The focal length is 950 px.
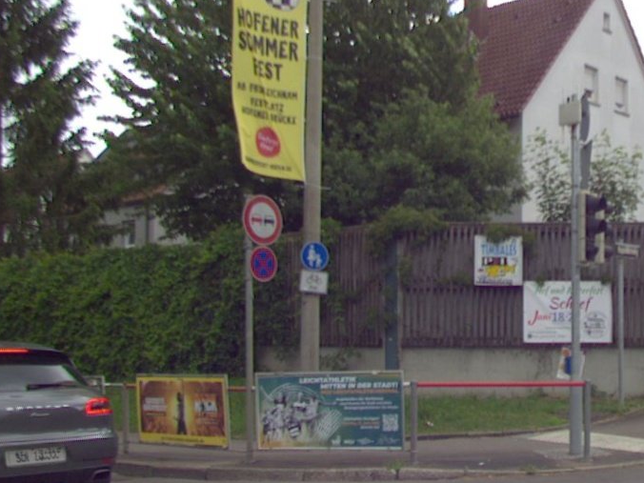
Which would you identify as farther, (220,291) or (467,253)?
(220,291)

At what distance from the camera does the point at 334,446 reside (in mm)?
11120

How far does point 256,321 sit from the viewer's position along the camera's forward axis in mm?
18126

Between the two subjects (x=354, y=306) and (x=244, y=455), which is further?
(x=354, y=306)

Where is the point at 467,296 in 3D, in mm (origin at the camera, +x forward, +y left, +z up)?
(15805, -2448, -889)

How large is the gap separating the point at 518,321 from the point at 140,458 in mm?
9047

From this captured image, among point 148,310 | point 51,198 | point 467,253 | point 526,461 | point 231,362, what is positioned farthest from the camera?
point 51,198

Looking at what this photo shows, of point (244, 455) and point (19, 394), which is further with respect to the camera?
point (244, 455)

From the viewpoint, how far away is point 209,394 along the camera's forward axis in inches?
477

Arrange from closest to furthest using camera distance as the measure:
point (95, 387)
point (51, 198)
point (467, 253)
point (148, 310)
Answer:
point (95, 387)
point (467, 253)
point (148, 310)
point (51, 198)

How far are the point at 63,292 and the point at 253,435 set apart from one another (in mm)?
10169

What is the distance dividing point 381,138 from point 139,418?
14.5 metres

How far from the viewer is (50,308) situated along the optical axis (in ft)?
76.9

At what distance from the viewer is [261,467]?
10.9 meters

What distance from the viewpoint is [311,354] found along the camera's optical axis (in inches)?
683

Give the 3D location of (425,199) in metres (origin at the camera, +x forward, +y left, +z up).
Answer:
(19.37, -2.12, 0.82)

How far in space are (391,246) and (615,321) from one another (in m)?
3.97

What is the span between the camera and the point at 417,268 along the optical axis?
15950mm

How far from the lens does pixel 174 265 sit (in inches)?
801

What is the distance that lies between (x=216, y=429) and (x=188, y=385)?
1.03m

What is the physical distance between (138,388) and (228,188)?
14780mm

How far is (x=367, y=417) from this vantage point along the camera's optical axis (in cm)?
1099

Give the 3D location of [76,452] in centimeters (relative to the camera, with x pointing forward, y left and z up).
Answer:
(747, 182, -155)
